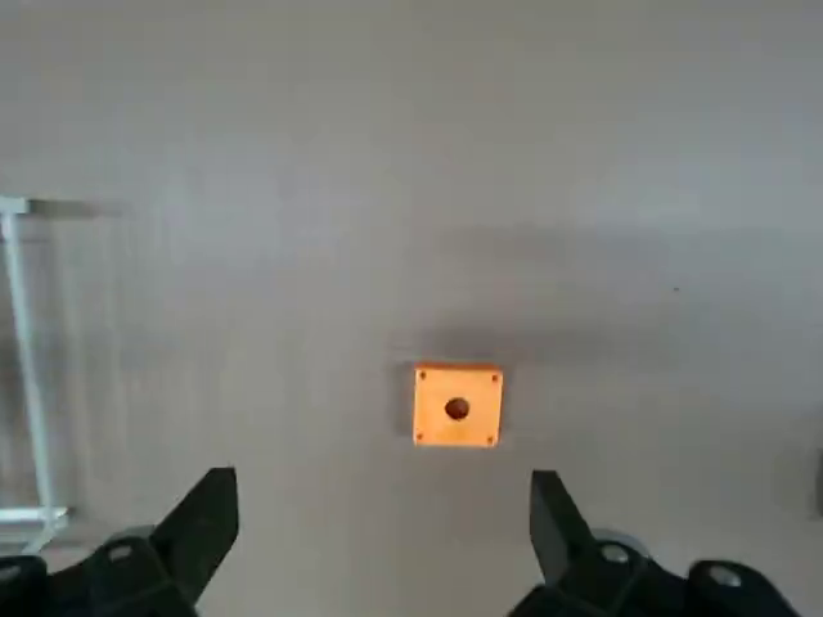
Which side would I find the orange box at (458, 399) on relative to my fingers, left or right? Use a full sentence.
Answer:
In the photo, the orange box at (458, 399) is found to the right of the gripper.
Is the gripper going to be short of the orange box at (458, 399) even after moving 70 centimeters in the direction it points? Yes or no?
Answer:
No
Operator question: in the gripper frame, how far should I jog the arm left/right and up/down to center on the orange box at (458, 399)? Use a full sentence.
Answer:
Move the gripper 4.4 centimeters to the right and 6.4 centimeters down.
